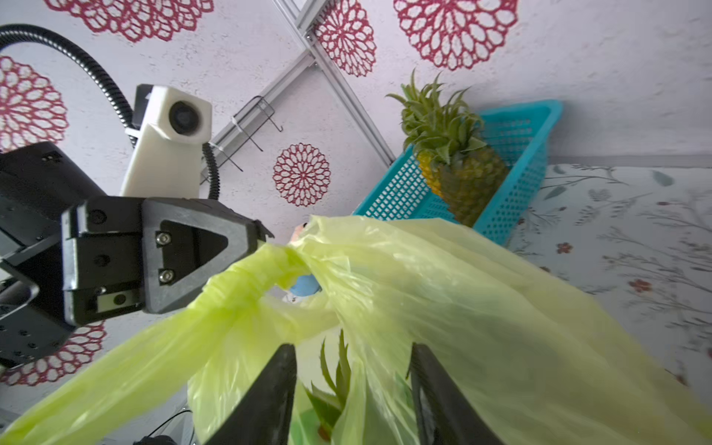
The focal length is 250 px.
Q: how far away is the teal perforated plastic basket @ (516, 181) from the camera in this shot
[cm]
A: 29.8 cm
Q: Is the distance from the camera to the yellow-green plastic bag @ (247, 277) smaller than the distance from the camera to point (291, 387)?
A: No
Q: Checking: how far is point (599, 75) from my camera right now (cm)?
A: 32.1 cm
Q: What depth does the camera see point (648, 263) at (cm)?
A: 25.6 cm
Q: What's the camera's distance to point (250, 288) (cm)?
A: 11.4 cm
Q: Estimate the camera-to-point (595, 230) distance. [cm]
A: 30.5 cm
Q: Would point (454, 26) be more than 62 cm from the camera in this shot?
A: No
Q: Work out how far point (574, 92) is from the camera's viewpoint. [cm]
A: 35.3 cm
